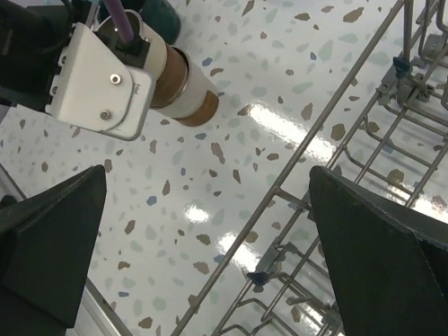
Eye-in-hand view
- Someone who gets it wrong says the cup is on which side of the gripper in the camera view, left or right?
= right
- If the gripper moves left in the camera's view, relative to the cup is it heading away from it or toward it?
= toward it
